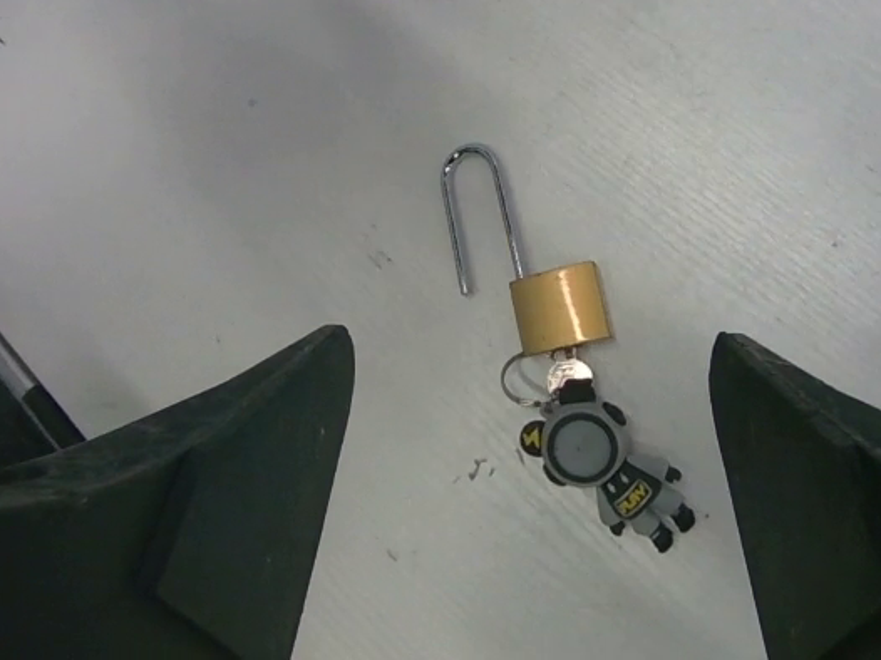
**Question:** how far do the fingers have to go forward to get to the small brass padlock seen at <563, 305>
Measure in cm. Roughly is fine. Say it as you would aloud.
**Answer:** six centimetres

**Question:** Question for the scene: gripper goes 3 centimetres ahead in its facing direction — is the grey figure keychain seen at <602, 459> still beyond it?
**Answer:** nope

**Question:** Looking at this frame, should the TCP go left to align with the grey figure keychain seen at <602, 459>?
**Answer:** nope

